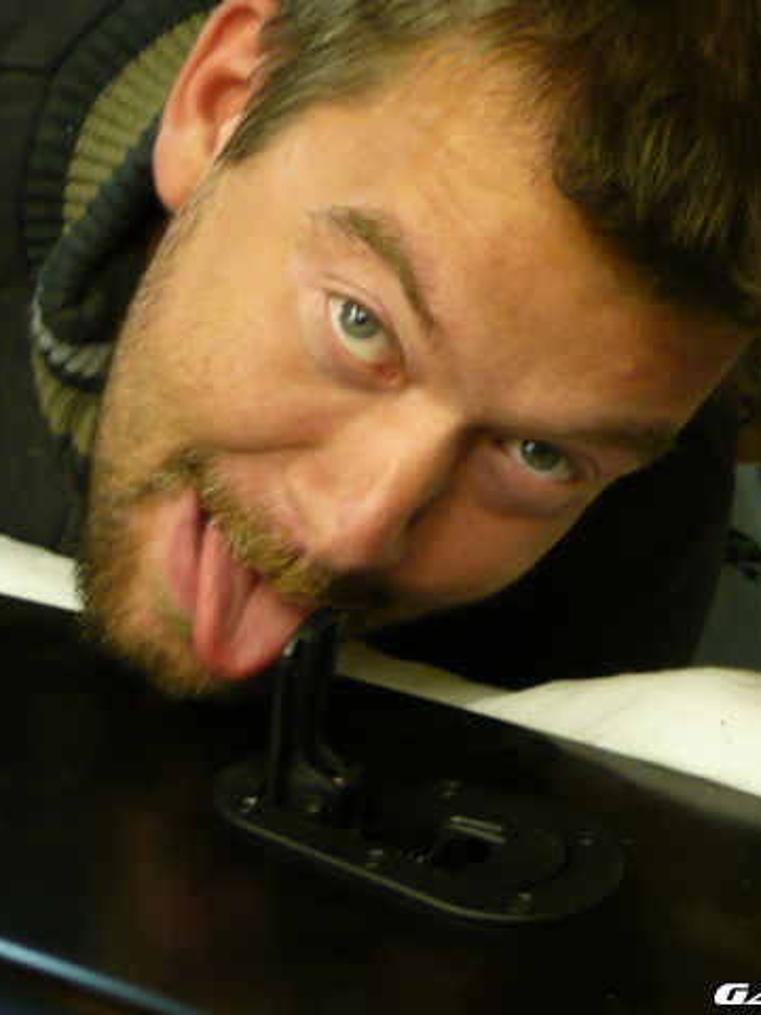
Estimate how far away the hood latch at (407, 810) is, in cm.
89.4
